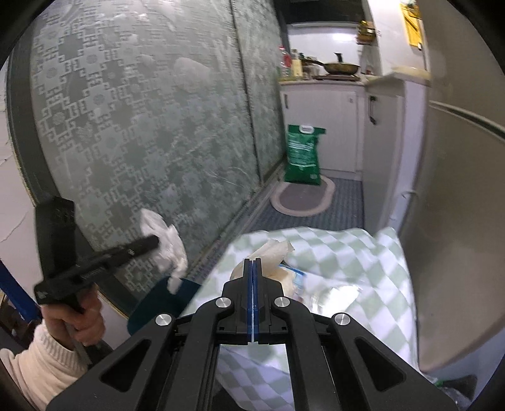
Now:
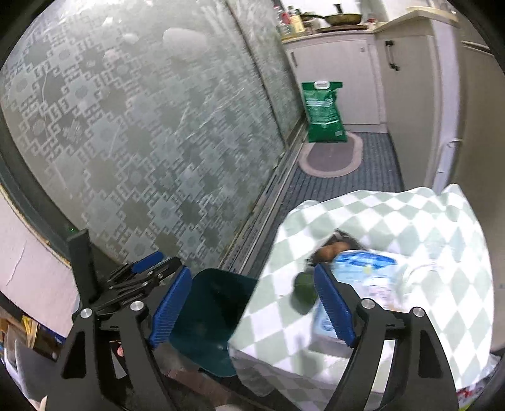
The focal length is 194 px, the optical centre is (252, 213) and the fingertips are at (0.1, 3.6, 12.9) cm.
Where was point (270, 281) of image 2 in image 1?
[216, 280]
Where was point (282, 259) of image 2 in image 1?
[227, 266]
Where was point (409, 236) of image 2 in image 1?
[330, 263]
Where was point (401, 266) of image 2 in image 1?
[317, 284]
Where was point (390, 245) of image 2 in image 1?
[312, 268]
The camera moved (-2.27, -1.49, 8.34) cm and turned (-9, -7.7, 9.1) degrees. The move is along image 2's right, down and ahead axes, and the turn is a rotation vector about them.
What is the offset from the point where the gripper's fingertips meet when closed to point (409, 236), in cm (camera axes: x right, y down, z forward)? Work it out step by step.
Same point in image 1: (330, 263)
Lens distortion: too large to triangulate
Estimated depth ≈ 16.2 cm
Right of the camera ≈ 17.5 cm
Down from the camera ≈ 2.5 cm
From the fingertips = (right, down, depth) - fingertips = (17.5, 2.5, 16.2) - (0.1, 3.6, 12.9) = (17.4, -1.1, 3.3) cm
Between the fingers? no
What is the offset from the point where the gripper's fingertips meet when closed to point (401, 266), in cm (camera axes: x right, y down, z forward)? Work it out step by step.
Same point in image 1: (317, 284)
Lens distortion: too large to triangulate
Estimated depth ≈ 15.5 cm
Right of the camera ≈ 15.8 cm
Down from the camera ≈ 5.6 cm
From the fingertips = (right, down, depth) - fingertips = (15.8, 5.6, 15.5) - (0.1, 3.6, 12.9) = (15.7, 2.0, 2.6) cm
Between the fingers? no
